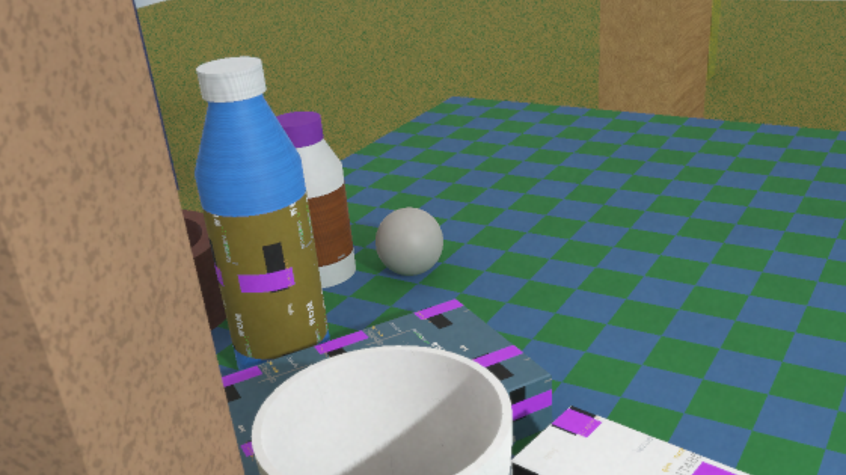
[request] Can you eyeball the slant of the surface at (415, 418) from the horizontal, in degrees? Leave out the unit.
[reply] 82
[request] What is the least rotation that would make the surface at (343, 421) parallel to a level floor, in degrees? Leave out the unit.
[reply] 82
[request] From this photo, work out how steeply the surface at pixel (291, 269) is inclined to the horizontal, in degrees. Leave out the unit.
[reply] 90
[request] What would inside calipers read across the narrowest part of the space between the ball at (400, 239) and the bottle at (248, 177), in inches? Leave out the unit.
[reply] 2.7
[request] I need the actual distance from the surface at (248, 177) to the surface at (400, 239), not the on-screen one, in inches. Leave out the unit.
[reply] 5.6
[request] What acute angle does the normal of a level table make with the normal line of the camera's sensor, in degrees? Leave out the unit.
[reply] 65
